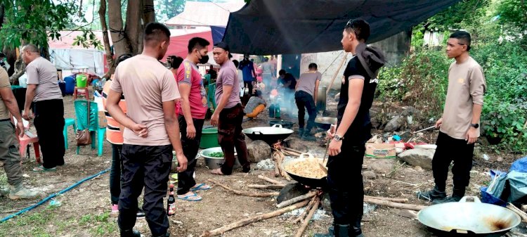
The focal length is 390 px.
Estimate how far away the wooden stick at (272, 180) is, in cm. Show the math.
Endpoints: (257, 176), (285, 184)
Physical size ~ 41.8 cm
Size in pixels = sqrt((285 - 257)**2 + (184 - 176)**2) = 29 px
Depth = focal length * physical size / size in pixels = 390 * 41.8 / 29 = 562.1 cm
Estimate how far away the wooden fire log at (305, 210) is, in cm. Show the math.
Endpoints: (317, 195), (295, 223)
Physical size ~ 40.2 cm
Size in pixels = sqrt((317 - 295)**2 + (223 - 195)**2) = 36 px
Depth = focal length * physical size / size in pixels = 390 * 40.2 / 36 = 435.5 cm
